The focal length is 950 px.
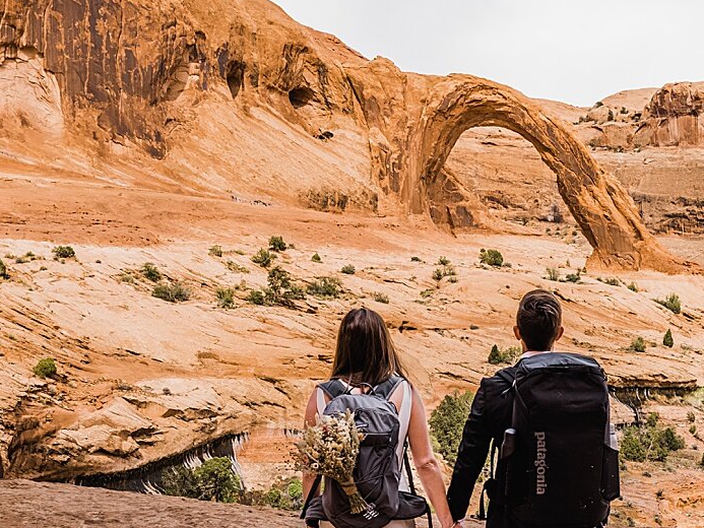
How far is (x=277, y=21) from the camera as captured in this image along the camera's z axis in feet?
132

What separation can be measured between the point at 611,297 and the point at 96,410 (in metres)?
15.5

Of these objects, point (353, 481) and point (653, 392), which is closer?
point (353, 481)

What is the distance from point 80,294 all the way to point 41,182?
34.7 ft

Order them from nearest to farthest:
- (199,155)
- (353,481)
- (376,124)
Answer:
1. (353,481)
2. (199,155)
3. (376,124)

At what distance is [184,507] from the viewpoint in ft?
28.1

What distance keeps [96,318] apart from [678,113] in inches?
1450

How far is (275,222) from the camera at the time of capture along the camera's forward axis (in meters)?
27.6

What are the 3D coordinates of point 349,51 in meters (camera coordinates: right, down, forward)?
(0.20, -9.53, 45.89)

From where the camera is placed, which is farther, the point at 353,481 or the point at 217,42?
the point at 217,42

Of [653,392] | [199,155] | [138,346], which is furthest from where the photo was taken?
[199,155]

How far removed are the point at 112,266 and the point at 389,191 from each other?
20.1 m

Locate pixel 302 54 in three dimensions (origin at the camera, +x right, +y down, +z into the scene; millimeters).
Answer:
(-1705, -8218, 40627)

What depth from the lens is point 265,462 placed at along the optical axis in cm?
1547

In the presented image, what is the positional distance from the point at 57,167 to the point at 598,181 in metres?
16.7

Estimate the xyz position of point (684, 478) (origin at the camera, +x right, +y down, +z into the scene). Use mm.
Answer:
(5839, 3763, 15833)

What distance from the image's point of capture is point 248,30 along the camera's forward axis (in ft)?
127

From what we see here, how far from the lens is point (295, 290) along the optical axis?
2157 cm

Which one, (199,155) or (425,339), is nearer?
(425,339)

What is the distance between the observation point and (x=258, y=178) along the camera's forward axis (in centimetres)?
3601

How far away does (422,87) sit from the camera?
45.0m

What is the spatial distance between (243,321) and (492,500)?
15.7 meters

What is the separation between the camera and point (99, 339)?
56.5 ft
